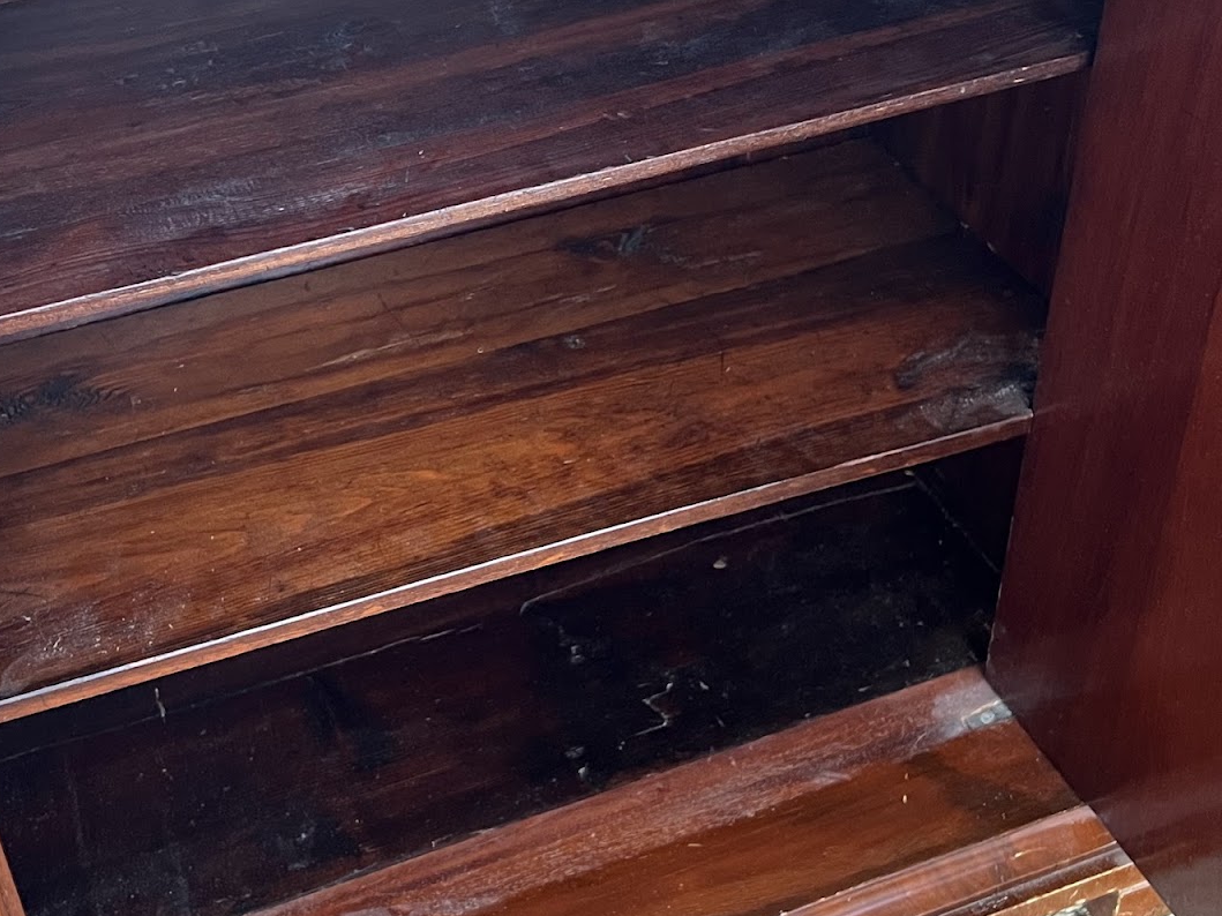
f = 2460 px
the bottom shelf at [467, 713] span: 77 cm
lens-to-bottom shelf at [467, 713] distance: 184 cm
